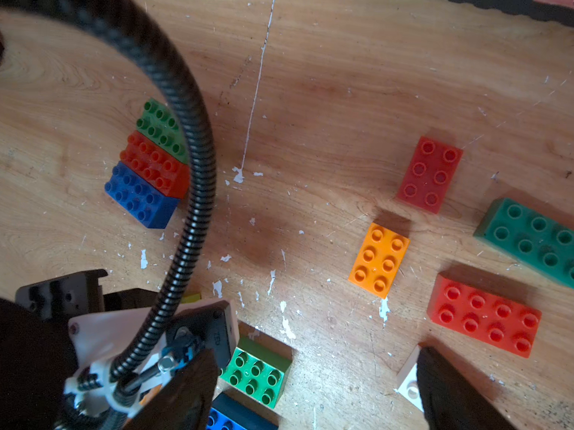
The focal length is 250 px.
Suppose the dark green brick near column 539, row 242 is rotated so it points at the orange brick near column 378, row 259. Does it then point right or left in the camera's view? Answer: Left.
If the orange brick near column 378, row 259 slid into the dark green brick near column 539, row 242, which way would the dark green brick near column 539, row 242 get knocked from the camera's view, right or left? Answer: Right.
